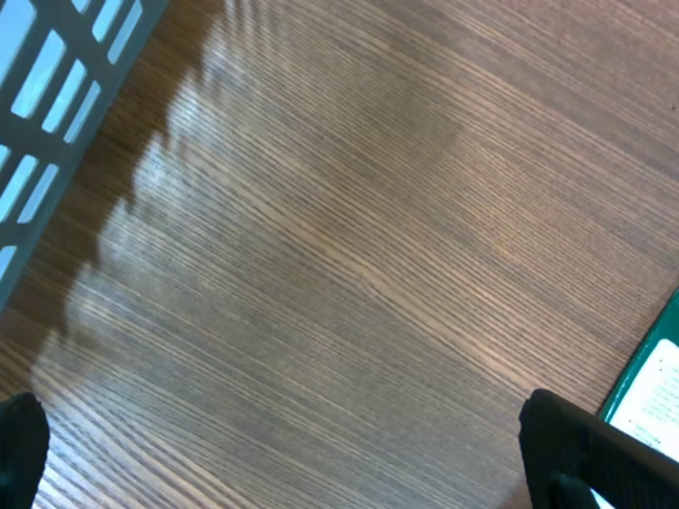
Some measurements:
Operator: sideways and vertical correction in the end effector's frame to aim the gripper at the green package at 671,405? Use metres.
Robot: Right: 0.200 metres, down: 0.101 metres.
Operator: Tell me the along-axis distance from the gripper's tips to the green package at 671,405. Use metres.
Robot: Roughly 0.108 metres.
